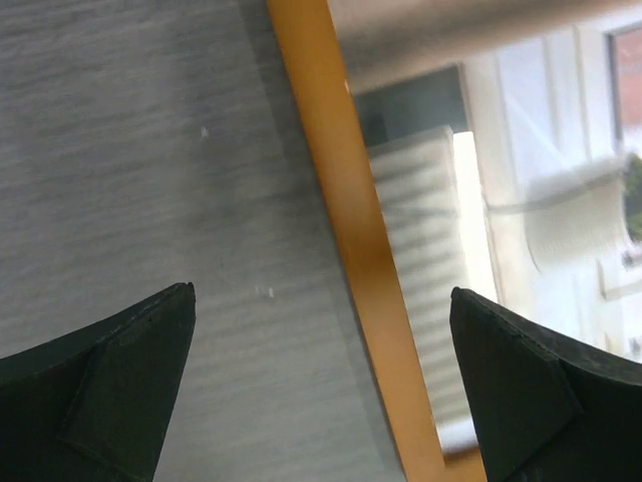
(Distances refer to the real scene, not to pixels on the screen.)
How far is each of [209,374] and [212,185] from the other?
87mm

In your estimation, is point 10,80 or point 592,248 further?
point 592,248

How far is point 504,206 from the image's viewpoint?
0.185m

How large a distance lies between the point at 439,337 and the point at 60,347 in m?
0.158

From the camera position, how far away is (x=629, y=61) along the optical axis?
0.567 feet

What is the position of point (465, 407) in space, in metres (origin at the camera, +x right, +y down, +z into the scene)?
(0.072, 0.083, 0.214)

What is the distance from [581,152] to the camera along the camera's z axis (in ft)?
0.597

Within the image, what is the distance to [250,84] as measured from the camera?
166 mm

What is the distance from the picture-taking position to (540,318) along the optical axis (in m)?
0.200

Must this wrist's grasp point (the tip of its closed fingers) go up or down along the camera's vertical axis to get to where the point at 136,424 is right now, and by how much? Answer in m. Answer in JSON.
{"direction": "down", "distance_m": 0.026}

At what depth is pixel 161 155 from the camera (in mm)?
170

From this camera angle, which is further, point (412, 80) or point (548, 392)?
point (412, 80)

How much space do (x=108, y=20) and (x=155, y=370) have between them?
0.409 feet

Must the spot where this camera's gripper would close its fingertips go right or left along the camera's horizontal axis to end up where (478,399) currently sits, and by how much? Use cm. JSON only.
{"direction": "right", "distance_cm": 4.4}

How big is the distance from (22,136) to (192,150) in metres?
0.063

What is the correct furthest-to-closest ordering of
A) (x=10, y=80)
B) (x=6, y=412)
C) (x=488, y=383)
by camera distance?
(x=10, y=80), (x=488, y=383), (x=6, y=412)

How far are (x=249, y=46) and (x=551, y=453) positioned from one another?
15.6cm

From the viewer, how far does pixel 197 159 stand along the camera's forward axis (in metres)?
0.172

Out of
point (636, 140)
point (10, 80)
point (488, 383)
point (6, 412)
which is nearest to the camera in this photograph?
point (6, 412)

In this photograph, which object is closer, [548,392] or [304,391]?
[548,392]

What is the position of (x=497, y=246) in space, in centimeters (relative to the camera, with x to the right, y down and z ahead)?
(7.8, 0.2, 18.9)

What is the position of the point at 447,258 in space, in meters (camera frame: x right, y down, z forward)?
(0.056, 0.008, 0.190)

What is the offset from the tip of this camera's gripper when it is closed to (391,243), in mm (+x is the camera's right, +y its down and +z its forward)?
(30, -18, 38)

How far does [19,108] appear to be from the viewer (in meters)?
0.161

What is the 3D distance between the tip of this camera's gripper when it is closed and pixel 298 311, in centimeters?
4.8

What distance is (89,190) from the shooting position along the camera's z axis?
17.2cm
